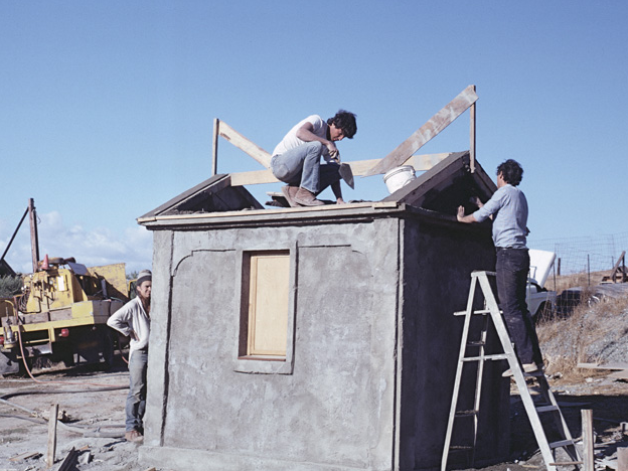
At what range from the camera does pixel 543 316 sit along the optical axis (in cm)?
1861

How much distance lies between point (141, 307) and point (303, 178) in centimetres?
262

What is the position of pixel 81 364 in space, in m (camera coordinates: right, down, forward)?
(-6.42, 3.56, 19.13)

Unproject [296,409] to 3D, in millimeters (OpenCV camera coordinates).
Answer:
(-176, 1742, 6927)

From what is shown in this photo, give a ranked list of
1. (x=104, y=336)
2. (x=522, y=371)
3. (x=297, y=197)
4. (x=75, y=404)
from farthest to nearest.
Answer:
(x=104, y=336), (x=75, y=404), (x=297, y=197), (x=522, y=371)

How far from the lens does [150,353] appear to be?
315 inches

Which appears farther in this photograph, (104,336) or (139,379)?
(104,336)

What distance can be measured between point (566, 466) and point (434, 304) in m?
2.16

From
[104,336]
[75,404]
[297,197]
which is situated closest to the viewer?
[297,197]

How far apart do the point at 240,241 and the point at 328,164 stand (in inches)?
56.3

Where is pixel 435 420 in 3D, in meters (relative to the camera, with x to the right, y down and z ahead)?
(1.22, 1.86, 6.93)

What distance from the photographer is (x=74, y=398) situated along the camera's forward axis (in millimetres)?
14161

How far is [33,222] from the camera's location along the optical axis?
1102 inches

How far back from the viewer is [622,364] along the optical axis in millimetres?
14020

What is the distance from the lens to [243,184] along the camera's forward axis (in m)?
9.18

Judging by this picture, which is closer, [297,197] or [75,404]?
[297,197]

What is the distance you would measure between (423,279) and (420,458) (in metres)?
1.73

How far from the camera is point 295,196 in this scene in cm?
784

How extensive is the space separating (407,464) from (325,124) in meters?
3.89

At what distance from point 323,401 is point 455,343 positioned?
1.57m

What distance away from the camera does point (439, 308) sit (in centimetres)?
706

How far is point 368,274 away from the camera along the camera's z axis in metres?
6.72
